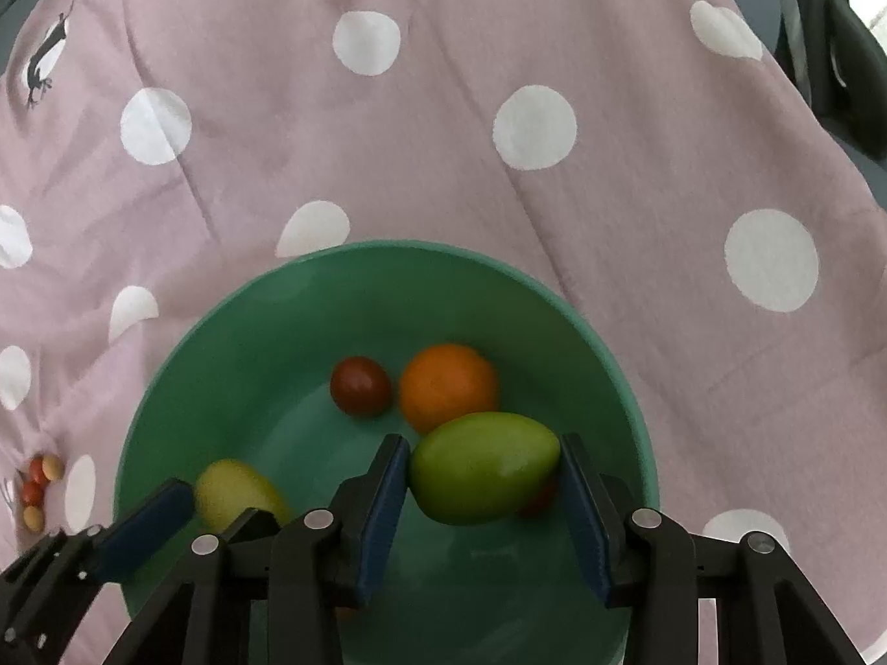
**Question:** By the rule that equal-sized things look smaller with distance, which of two equal-sized objects at these positions would seem largest, the darker red tomato at x=362, y=388 or the green fruit at x=477, y=467?
**Answer:** the green fruit

**Question:** If the darker red tomato at x=362, y=388 were picked up and set down right beside the green fruit at x=477, y=467, would it have moved mostly away from the camera or toward the camera?
**Answer:** toward the camera

